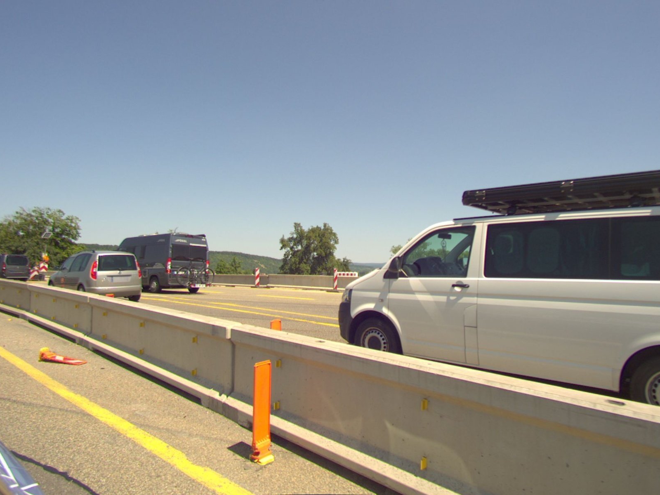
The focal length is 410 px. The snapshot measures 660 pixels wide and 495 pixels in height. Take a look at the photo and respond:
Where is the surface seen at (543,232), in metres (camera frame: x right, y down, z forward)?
(2.17, -0.15, 4.23)

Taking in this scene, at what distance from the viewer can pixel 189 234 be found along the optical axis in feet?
57.1

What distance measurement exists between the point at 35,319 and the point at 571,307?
9.51 metres

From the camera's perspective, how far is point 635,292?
358 centimetres

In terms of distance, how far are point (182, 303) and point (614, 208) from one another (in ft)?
39.4

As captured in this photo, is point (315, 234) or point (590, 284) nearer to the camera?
point (590, 284)

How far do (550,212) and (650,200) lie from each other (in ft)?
4.29

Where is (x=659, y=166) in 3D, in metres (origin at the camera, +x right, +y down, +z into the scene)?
(2.80, -0.67, 3.55)

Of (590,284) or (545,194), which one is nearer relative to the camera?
(590,284)

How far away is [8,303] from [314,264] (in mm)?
68295

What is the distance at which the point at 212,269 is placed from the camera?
16.8 m

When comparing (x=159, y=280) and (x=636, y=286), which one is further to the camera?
(x=159, y=280)

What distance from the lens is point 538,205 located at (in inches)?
186

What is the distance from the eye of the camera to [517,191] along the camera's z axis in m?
4.40

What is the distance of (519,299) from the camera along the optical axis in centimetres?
415

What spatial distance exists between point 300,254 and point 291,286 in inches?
1848

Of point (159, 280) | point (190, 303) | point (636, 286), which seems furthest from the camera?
point (159, 280)

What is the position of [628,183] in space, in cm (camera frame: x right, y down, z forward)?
(272, -56, 381)

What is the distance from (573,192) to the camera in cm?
416

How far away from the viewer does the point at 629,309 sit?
360cm

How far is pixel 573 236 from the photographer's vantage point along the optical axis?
160 inches

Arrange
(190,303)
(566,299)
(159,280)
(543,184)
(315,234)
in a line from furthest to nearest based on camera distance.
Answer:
(315,234) → (159,280) → (190,303) → (543,184) → (566,299)

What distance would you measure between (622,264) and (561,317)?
0.68 metres
